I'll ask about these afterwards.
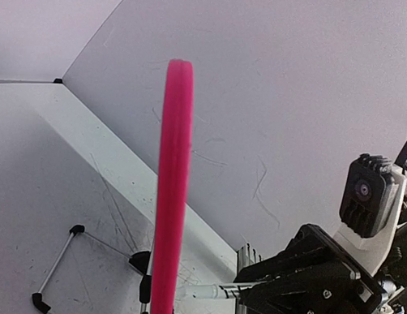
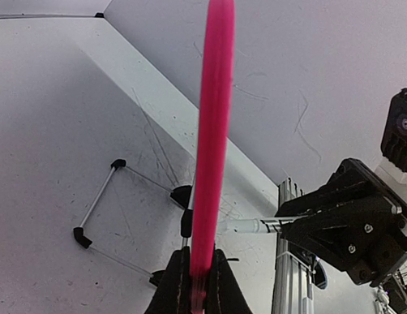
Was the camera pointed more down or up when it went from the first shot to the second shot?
down
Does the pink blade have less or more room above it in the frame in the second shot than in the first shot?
less
